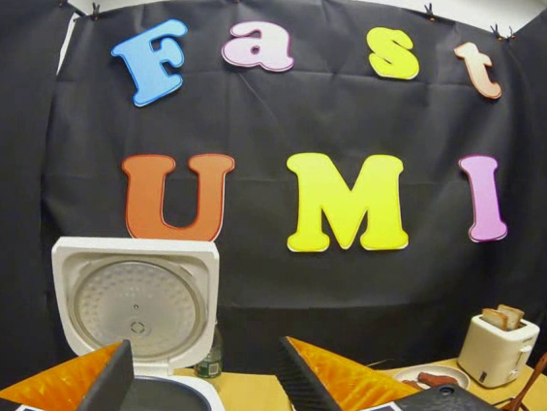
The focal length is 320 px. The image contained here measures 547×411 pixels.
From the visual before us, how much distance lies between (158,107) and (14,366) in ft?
3.212

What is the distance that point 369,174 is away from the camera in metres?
0.824

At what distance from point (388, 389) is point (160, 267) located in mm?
352

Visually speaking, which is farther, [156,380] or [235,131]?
[235,131]

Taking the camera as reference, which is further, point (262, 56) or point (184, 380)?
point (262, 56)

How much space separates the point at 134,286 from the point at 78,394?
1.087 feet

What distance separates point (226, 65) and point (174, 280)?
0.757 m

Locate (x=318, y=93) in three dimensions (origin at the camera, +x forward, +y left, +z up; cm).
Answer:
(84.8, -14.1, 36.7)

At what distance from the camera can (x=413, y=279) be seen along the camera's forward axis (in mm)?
768

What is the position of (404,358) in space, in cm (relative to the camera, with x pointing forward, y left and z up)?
(75.2, -40.8, -49.4)

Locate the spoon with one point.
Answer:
(528,387)

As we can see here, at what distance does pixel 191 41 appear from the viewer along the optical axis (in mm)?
853

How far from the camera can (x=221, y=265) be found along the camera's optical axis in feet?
2.561

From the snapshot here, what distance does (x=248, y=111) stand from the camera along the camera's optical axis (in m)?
0.841

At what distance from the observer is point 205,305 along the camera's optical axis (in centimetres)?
42.2

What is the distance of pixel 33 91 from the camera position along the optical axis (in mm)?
661

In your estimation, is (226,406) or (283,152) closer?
(226,406)

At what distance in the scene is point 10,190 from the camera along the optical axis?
60.2 centimetres
